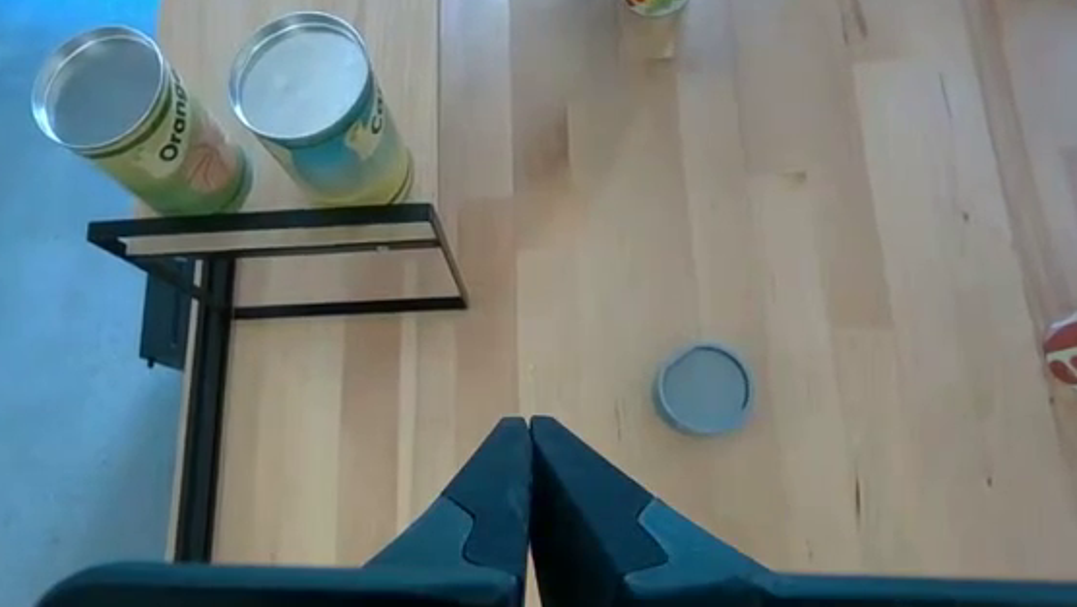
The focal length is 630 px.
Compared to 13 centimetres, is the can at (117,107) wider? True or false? False
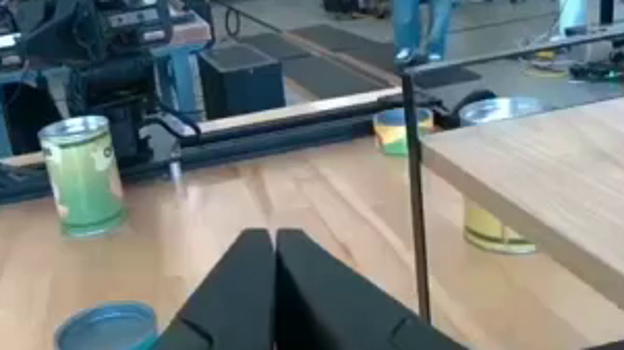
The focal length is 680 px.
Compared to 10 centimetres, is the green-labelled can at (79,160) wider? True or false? False
